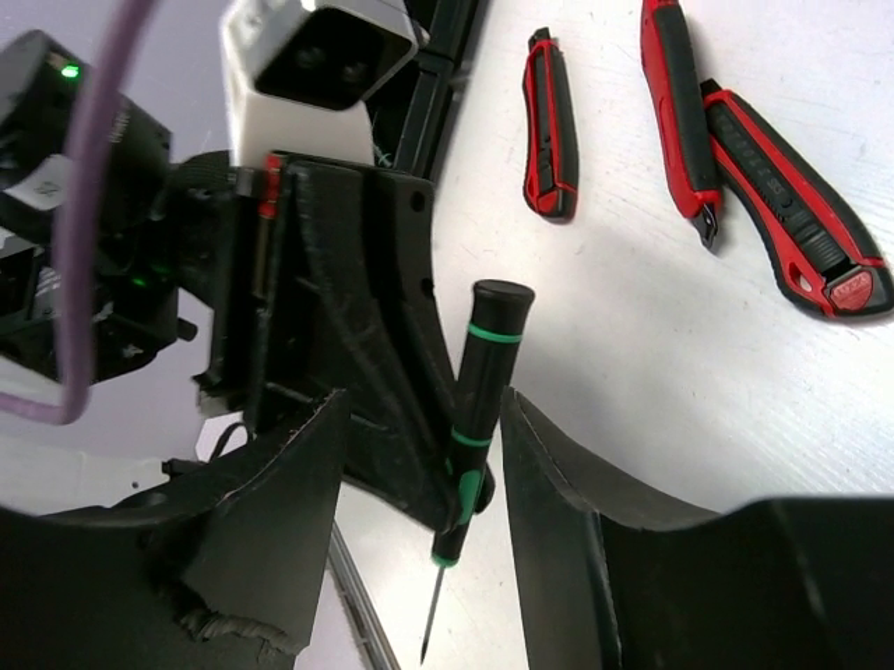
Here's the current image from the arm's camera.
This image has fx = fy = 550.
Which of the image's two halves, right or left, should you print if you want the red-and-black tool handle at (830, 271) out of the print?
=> Left
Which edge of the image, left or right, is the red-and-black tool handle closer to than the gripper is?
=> Right
